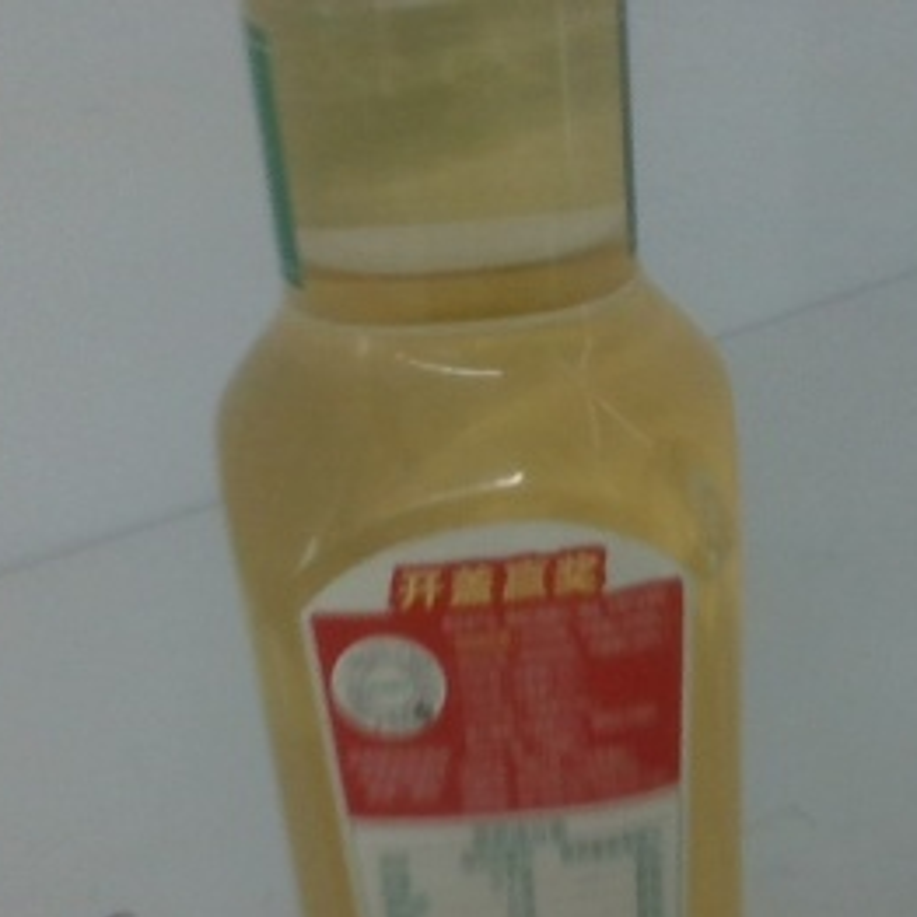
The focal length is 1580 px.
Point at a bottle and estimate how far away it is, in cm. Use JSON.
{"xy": [474, 425], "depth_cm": 17.0}
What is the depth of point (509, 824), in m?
0.186
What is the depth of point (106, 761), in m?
0.366
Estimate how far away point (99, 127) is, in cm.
41.3
